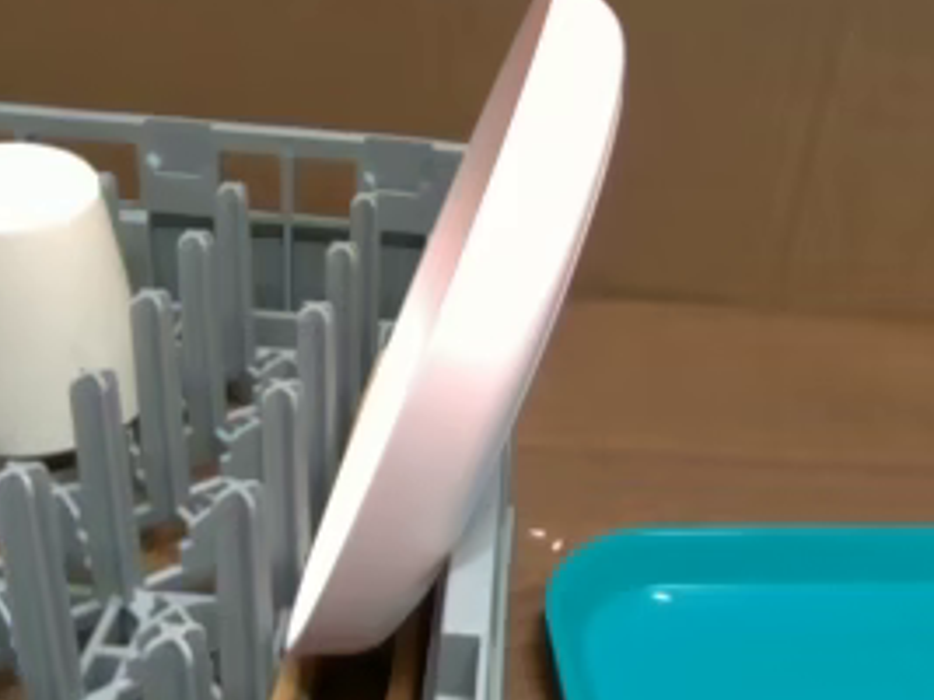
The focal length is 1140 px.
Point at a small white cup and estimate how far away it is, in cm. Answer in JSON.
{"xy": [15, 257], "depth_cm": 34.6}
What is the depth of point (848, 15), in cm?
54.8
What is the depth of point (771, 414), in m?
0.521
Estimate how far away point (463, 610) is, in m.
0.220
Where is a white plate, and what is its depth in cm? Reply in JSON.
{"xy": [435, 418], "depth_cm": 22.0}
